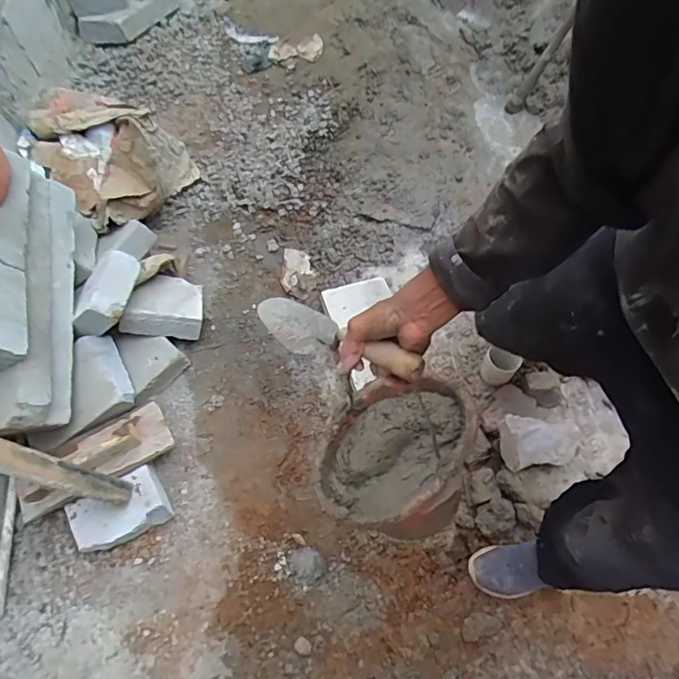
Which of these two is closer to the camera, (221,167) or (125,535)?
(125,535)

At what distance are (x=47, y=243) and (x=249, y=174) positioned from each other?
0.72m

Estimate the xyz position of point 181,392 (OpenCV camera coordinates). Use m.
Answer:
(-0.412, 0.137, 1.327)

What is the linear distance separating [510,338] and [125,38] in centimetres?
193.2

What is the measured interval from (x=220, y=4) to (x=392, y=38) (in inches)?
32.19

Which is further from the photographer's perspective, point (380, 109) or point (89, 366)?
point (380, 109)

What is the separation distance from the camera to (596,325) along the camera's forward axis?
0.65 meters

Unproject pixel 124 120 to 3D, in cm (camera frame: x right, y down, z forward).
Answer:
(-61.3, -62.5, 145.1)

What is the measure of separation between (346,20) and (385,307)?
1.96 meters

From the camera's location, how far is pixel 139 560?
114.0cm

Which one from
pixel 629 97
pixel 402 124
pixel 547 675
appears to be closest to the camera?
pixel 629 97

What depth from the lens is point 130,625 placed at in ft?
3.57

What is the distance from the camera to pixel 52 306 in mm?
1154

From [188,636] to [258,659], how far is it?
157 millimetres

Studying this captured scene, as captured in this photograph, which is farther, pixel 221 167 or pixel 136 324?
pixel 221 167

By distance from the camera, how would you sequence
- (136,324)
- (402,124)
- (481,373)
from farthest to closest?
(402,124)
(481,373)
(136,324)

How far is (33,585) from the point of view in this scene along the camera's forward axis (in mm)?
1192

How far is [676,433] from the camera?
0.57 m

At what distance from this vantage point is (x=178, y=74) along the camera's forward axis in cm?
195.2

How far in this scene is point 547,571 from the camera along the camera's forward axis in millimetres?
1058

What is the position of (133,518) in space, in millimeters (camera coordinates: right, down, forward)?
(-451, 391, 1114)

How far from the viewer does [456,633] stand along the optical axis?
3.671ft

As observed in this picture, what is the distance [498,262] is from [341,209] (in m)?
1.26
